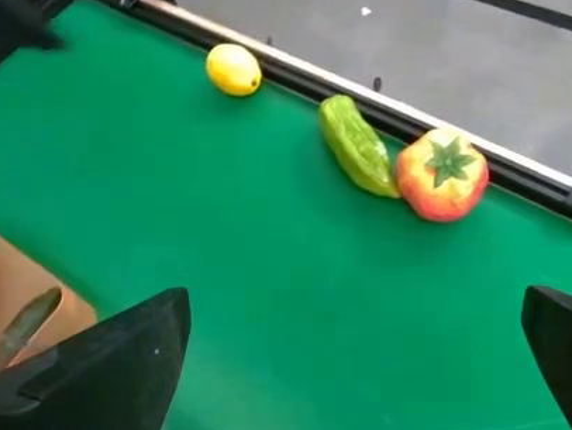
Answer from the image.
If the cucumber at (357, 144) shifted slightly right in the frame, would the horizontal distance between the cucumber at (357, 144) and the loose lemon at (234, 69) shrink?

no

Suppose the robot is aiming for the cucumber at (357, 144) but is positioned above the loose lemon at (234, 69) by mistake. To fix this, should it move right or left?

right

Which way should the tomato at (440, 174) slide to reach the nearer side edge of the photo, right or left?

right

